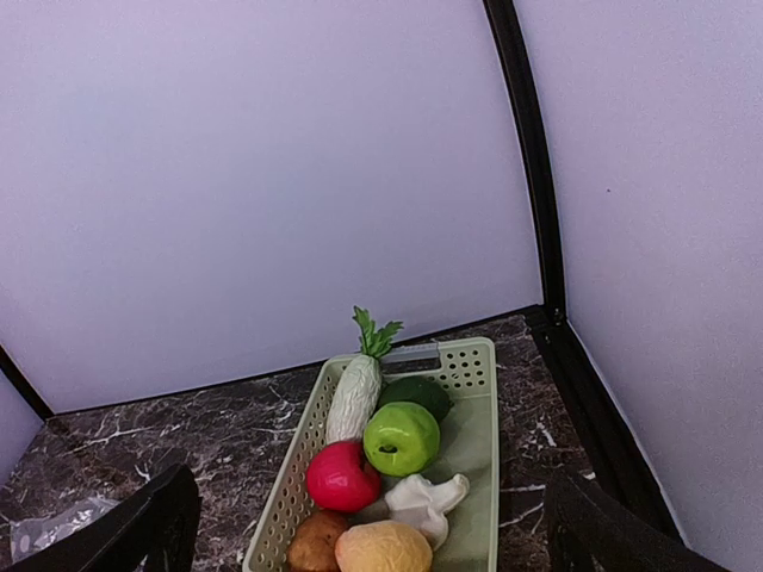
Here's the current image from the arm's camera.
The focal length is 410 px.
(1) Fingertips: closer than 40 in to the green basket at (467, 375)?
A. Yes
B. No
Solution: A.
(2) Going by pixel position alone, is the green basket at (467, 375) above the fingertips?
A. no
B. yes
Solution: B.
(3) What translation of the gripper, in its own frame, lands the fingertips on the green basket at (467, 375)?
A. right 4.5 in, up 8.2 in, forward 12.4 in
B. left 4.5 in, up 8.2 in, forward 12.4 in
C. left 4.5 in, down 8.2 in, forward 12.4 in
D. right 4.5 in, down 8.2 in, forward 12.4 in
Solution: D.
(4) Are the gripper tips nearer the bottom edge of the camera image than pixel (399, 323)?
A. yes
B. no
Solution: A.
